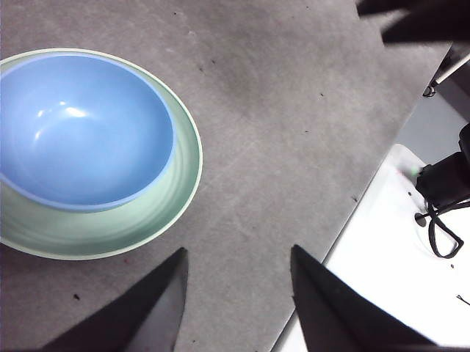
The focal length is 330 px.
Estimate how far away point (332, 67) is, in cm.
52.2
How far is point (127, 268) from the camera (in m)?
0.28
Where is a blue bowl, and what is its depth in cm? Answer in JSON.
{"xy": [87, 136], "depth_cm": 29.1}
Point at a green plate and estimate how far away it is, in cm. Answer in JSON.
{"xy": [40, 230], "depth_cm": 24.0}
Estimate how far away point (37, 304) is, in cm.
24.3
